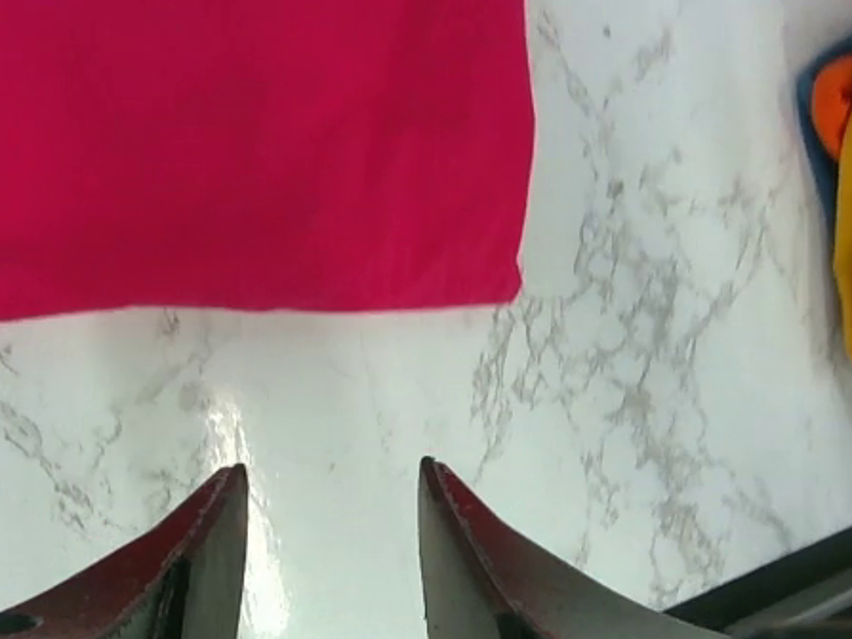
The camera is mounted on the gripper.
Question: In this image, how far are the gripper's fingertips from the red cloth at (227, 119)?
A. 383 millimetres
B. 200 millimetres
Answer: B

